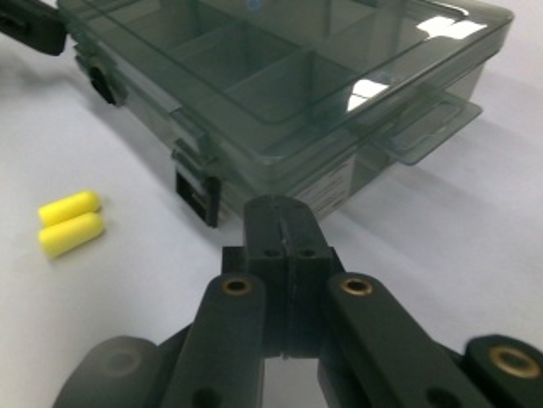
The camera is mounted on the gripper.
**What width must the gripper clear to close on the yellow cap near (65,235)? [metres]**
~0.011 m

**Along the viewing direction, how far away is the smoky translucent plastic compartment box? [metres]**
~0.132 m

